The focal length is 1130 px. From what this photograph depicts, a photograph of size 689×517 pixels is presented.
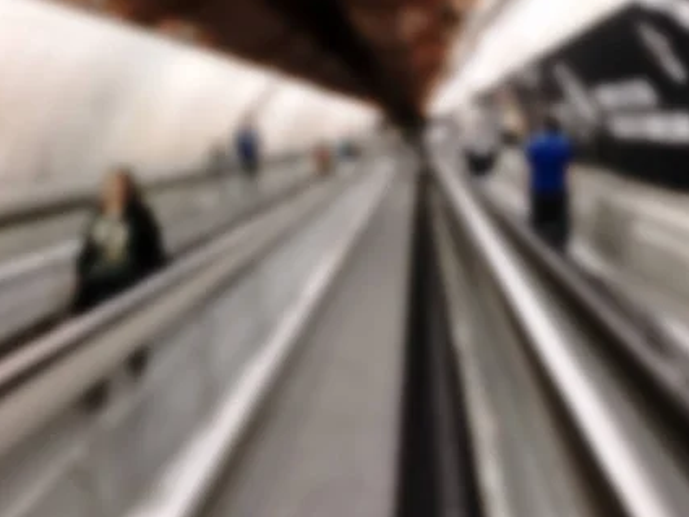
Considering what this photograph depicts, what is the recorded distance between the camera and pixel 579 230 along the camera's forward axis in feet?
46.5

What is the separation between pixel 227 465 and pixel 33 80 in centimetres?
478

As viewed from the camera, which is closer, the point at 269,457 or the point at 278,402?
the point at 269,457

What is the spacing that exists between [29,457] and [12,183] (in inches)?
187

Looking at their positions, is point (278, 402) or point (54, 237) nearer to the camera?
point (278, 402)

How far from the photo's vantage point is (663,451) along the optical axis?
458cm

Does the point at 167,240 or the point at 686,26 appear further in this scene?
the point at 167,240

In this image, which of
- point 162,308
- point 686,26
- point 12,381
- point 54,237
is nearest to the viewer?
point 12,381

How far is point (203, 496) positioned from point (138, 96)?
25.4ft

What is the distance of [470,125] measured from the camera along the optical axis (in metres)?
24.3

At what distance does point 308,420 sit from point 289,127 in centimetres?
2027

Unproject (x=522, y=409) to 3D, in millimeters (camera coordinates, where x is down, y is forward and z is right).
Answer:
(829, 6233, 980)

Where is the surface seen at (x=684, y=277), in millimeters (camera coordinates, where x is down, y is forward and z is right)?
(149, 8712, 2607)

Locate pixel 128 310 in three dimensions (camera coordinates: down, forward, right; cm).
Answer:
(17, 371, -71)

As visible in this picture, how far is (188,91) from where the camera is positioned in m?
13.4

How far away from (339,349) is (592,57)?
4.52m

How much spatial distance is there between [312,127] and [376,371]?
23276 millimetres

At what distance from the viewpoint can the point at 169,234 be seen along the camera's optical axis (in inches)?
444

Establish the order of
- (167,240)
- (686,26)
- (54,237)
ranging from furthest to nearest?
1. (167,240)
2. (54,237)
3. (686,26)

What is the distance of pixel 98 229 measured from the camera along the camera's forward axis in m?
6.01

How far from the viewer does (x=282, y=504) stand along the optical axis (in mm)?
4492

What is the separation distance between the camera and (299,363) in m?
7.12

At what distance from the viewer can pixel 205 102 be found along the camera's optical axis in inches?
578
